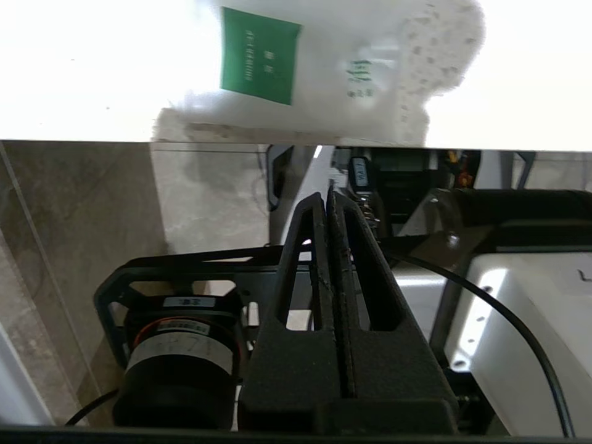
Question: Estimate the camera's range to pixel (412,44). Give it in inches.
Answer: 6.3 in

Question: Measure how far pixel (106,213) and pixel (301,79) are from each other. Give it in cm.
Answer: 79.6 cm

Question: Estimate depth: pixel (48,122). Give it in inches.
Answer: 6.8 in

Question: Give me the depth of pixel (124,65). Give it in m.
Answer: 0.162 m

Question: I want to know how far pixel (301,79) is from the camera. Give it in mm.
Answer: 166 mm

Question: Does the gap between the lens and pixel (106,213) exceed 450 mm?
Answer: Yes

